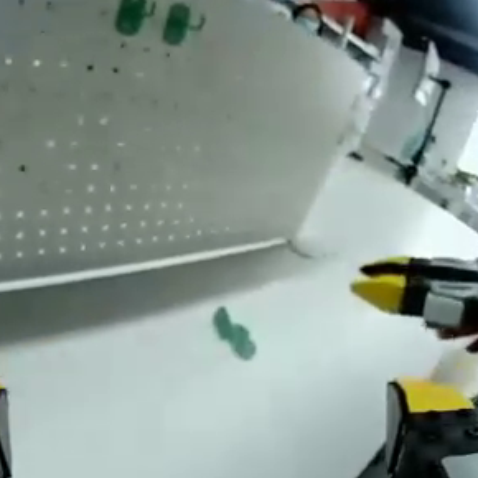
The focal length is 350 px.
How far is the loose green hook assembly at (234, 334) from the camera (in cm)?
43.4
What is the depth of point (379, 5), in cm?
345.8
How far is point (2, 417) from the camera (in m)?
0.09
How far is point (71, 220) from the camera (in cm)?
37.4
